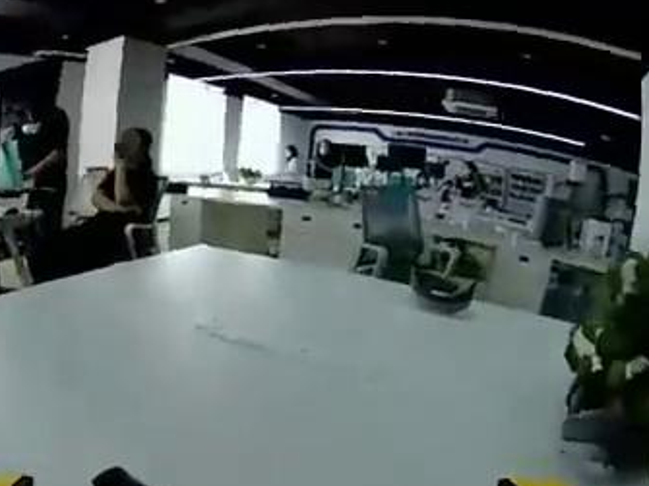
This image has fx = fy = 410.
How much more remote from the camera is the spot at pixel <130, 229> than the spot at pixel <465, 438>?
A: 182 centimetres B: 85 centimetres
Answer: A
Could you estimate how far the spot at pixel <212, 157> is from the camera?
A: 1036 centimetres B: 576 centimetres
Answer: B
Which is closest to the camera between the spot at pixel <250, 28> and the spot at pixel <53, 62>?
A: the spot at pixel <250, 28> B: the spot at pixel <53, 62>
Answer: B
